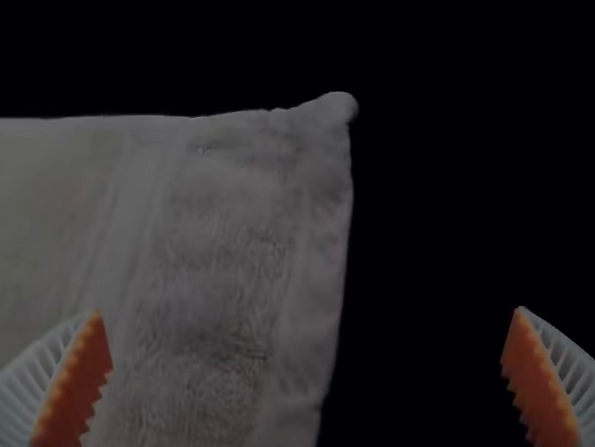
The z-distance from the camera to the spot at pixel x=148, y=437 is 0.14 meters.
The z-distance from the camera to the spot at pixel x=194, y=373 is 0.15 meters.
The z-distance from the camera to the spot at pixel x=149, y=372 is 0.15 meters.
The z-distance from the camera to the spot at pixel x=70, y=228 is 0.18 meters.
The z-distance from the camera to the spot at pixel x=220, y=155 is 0.18 meters.
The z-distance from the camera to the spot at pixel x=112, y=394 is 0.15 meters.
